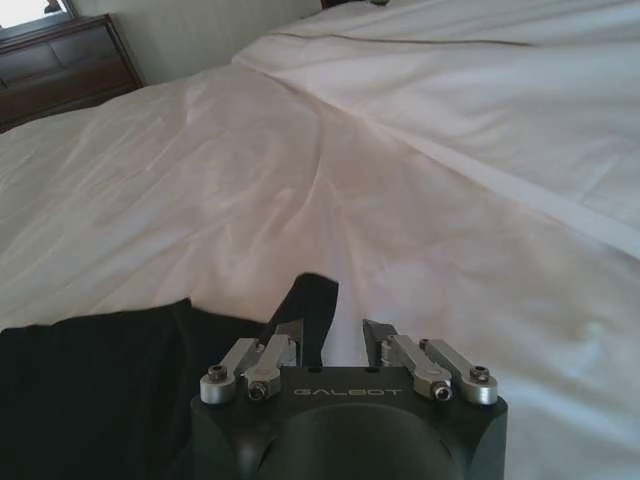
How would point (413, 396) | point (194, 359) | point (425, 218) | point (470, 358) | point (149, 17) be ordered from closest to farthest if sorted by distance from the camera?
point (413, 396)
point (470, 358)
point (194, 359)
point (425, 218)
point (149, 17)

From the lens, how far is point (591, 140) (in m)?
0.318

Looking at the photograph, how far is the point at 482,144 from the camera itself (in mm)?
404

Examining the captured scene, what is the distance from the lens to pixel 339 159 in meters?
0.549

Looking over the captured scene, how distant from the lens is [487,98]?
421 millimetres

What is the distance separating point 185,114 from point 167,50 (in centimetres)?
248.4

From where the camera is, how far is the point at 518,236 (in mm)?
335

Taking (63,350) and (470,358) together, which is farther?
(63,350)

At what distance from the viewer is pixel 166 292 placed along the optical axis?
39.3cm

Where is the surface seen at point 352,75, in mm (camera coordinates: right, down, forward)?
(62, -282, 659)

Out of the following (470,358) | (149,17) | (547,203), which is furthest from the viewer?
(149,17)

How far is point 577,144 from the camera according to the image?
326 millimetres

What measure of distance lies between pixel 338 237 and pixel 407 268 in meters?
0.075

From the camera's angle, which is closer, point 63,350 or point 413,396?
point 413,396

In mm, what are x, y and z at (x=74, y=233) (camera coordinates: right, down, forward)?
(-324, -12, 523)

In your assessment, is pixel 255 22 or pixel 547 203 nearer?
pixel 547 203

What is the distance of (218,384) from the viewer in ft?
0.391

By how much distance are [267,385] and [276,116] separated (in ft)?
2.259

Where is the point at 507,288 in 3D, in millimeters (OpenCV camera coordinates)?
(143, 34, 292)

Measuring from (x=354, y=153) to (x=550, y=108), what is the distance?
25.8cm

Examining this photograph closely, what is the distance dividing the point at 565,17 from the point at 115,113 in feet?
3.511

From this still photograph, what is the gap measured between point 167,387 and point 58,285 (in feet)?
0.780

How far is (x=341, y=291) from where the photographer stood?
1.051ft
